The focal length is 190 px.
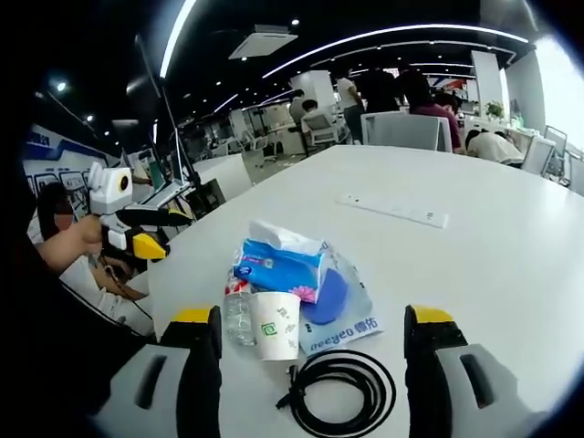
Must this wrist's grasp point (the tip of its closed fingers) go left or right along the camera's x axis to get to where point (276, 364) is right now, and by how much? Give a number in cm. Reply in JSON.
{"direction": "left", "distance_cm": 5.4}

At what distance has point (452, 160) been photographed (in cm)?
63.3

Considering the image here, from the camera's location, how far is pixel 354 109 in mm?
2185

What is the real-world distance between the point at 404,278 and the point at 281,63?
5.683 meters

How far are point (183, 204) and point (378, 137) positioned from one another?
179.3cm

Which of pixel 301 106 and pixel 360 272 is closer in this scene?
pixel 360 272

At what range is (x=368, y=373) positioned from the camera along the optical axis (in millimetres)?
170

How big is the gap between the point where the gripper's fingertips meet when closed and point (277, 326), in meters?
0.114

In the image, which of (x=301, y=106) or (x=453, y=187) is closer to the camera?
(x=453, y=187)

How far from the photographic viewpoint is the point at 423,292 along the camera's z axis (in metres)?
0.246

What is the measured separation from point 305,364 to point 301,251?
0.551 ft

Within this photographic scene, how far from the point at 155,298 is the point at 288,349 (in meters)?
0.416

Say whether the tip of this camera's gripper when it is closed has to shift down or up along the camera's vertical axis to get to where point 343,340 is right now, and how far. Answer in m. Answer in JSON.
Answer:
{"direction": "down", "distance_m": 0.097}

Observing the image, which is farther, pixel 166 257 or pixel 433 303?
pixel 166 257

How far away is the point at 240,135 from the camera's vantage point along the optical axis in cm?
507.1

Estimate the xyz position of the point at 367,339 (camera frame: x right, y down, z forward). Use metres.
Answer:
(0.080, 0.158, 0.215)

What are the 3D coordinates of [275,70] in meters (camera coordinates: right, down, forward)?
(-0.889, -4.195, 4.070)

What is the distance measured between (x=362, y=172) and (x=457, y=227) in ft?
1.419

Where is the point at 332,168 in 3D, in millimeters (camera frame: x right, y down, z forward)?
(109, -230, 798)

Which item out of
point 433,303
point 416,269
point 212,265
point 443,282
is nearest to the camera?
point 433,303

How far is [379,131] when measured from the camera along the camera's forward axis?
43.76 inches

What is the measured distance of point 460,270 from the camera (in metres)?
0.248

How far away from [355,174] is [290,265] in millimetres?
506

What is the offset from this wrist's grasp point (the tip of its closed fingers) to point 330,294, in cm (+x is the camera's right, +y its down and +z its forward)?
(2.6, 5.8, 15.9)

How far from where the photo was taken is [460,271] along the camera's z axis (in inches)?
9.74

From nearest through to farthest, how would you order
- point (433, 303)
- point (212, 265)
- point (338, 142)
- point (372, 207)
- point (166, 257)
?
1. point (433, 303)
2. point (212, 265)
3. point (372, 207)
4. point (166, 257)
5. point (338, 142)

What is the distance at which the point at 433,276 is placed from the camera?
262 millimetres
